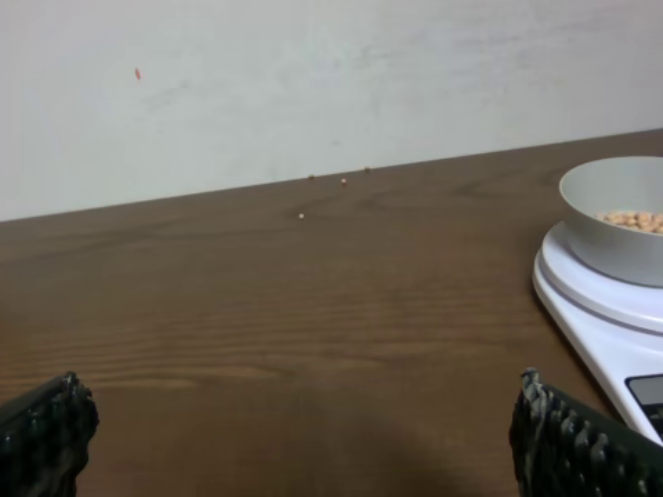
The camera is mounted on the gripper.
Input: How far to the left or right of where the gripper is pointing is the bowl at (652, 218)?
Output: In the left-right direction, the bowl at (652, 218) is displaced from the claw by 252 mm to the right.
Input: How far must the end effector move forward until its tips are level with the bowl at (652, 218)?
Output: The forward distance from the fingertips along the gripper's axis to the bowl at (652, 218) is 230 mm.
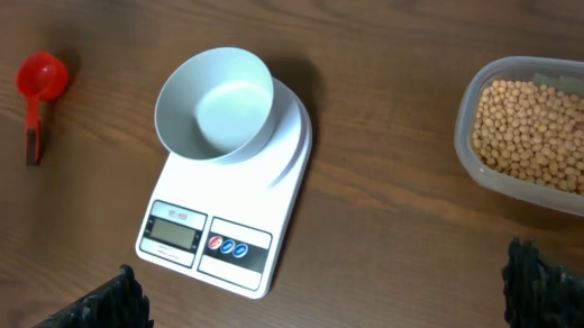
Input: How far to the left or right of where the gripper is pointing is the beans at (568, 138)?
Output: In the left-right direction, the beans at (568, 138) are displaced from the claw by 202 mm to the right.
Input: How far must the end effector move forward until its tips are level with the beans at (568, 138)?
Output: The forward distance from the fingertips along the gripper's axis to the beans at (568, 138) is 197 mm.
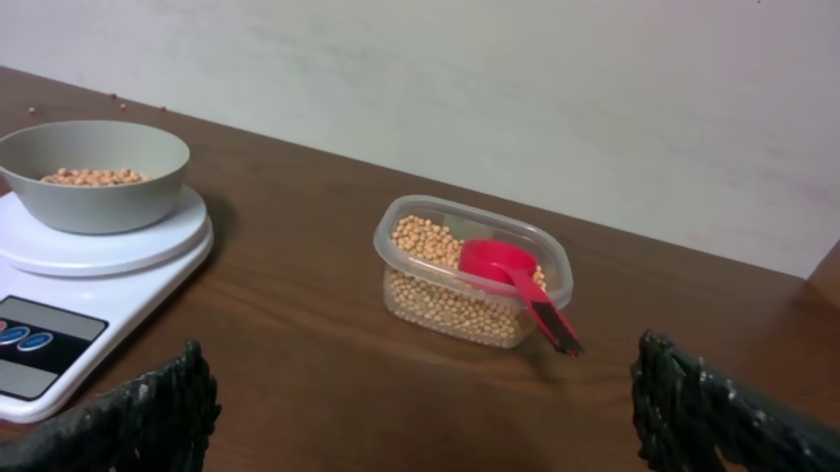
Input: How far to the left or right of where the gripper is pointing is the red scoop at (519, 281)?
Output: In the left-right direction, the red scoop at (519, 281) is displaced from the claw by 73 mm to the right.
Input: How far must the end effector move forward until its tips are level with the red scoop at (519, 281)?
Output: The forward distance from the fingertips along the gripper's axis to the red scoop at (519, 281) is 194 mm.
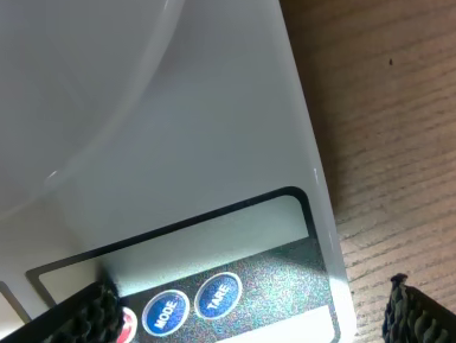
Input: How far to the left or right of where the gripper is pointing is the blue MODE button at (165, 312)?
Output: In the left-right direction, the blue MODE button at (165, 312) is displaced from the claw by 22 mm to the left.
